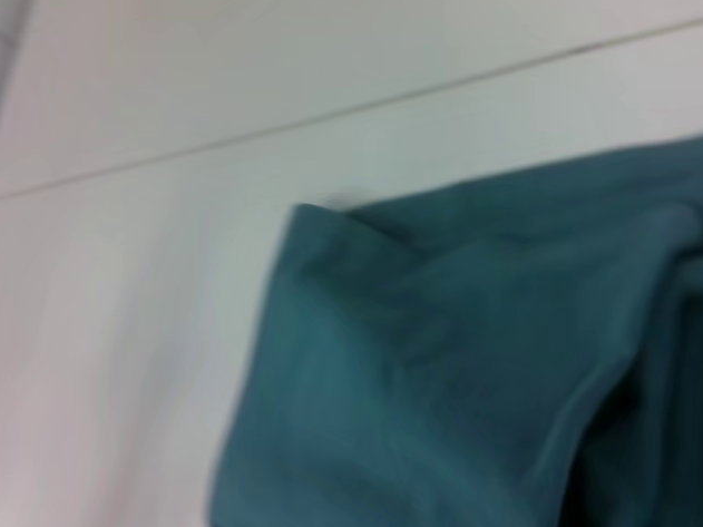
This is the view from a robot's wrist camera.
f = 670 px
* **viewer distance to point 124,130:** 24.5 inches
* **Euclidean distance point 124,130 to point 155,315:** 8.1 inches
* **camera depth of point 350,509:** 13.9 inches
